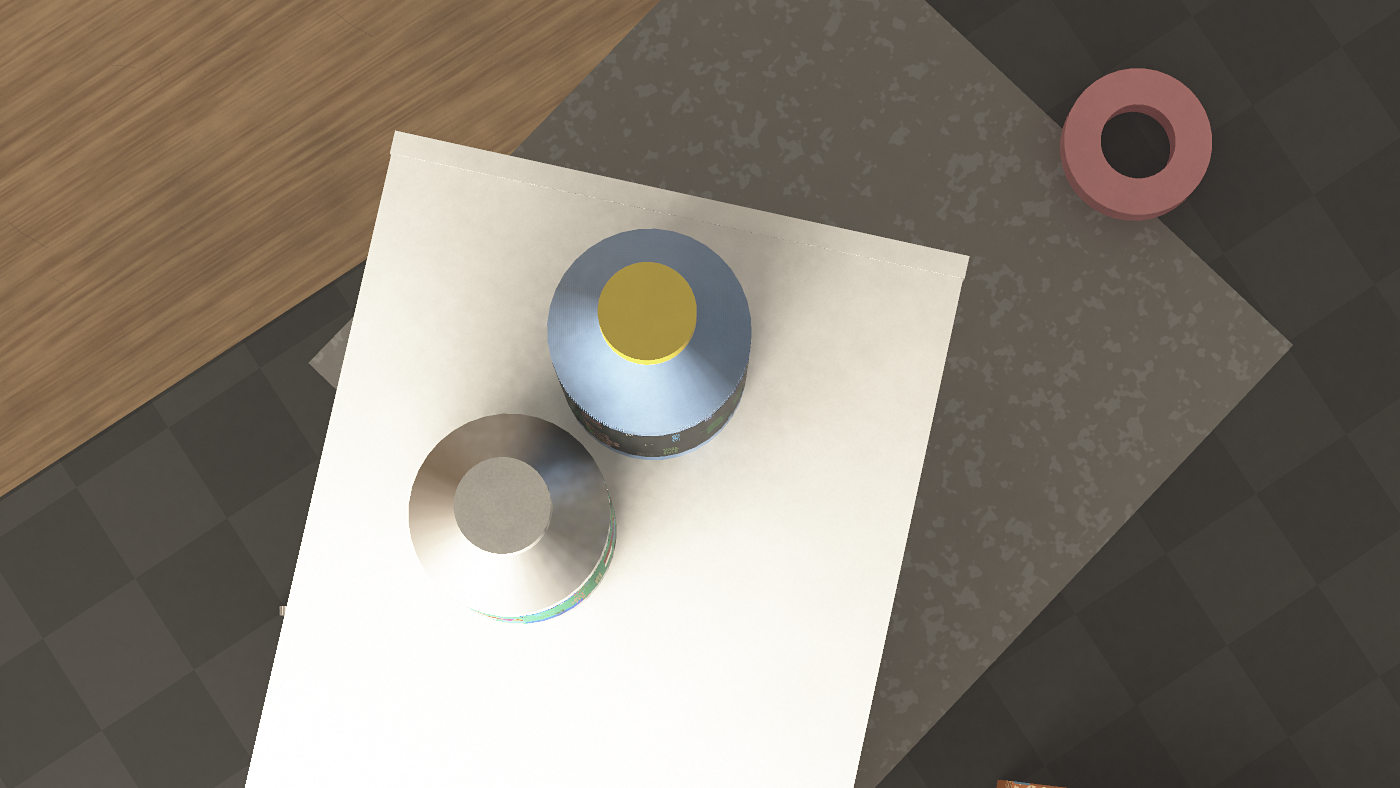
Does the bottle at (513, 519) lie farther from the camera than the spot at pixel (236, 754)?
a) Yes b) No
b) No
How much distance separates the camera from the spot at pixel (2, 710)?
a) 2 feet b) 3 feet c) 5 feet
c) 5 feet
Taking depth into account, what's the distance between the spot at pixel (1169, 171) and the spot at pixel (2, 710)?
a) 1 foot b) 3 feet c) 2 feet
c) 2 feet
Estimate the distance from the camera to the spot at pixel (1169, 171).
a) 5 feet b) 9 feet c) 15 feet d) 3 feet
a) 5 feet
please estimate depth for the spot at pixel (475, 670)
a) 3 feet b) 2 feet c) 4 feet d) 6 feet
c) 4 feet
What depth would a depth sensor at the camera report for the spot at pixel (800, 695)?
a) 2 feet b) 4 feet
b) 4 feet
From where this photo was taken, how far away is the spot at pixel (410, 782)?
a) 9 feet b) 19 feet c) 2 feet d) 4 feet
d) 4 feet
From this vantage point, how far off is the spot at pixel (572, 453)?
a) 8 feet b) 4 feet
b) 4 feet
